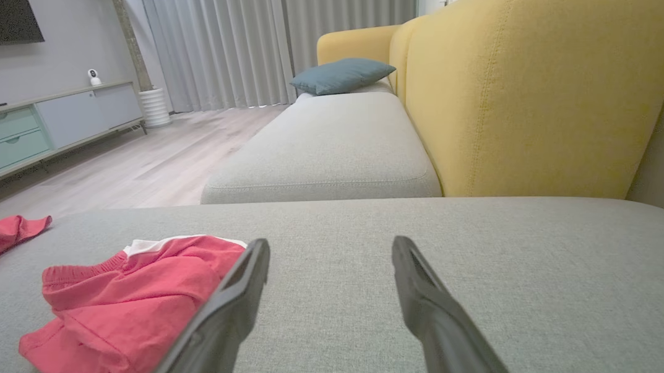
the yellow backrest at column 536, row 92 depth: 19.5 in.
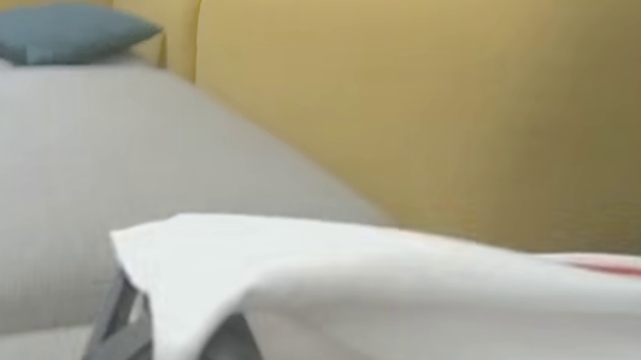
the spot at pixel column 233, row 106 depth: 54.8 in.
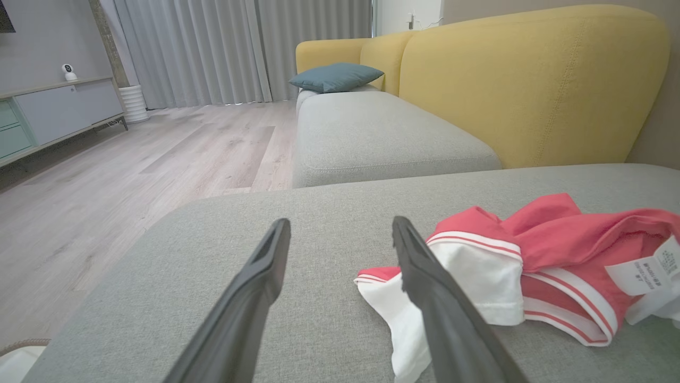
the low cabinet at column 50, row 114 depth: 67.5 in.
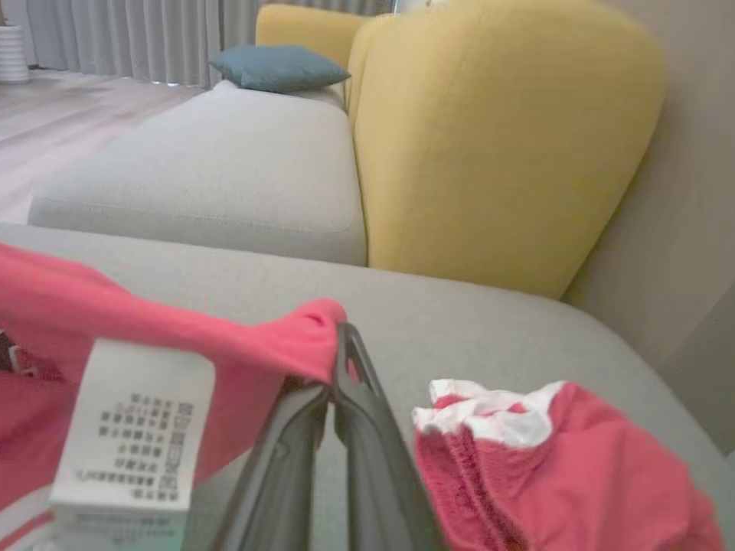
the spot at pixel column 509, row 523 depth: 7.1 in.
